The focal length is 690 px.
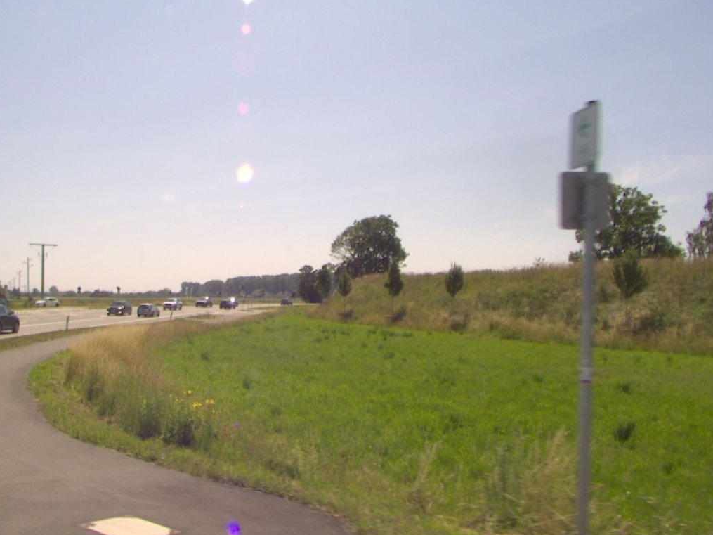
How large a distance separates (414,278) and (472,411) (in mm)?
63310

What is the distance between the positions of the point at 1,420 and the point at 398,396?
12.6 meters

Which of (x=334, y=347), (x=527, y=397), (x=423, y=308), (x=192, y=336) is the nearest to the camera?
(x=527, y=397)

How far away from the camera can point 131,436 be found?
959 centimetres

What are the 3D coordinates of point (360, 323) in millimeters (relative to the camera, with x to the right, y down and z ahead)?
(295, 5808, 75832)

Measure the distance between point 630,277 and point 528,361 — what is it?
15993 millimetres

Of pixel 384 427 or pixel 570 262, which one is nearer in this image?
pixel 384 427

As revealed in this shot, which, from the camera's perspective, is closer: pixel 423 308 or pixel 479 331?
pixel 479 331

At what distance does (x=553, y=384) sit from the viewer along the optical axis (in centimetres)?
2690

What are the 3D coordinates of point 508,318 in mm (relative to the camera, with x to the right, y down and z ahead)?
(12204, 4117, 59791)

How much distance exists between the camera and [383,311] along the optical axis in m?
76.1

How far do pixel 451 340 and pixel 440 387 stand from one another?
93.0ft

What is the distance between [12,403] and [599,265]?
12.9m

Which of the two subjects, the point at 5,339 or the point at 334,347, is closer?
the point at 5,339

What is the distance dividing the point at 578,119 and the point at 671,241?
72018mm

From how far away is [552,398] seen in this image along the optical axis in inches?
898

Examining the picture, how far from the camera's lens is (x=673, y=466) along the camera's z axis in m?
13.8

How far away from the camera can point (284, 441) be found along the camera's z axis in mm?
14302

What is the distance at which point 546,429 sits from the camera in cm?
1647

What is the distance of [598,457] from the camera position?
14873 millimetres

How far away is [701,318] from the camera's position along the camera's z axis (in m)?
46.2

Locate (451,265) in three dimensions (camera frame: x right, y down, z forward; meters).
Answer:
(8.30, -0.13, 65.48)

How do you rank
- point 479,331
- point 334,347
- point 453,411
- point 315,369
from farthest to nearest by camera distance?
point 479,331 → point 334,347 → point 315,369 → point 453,411
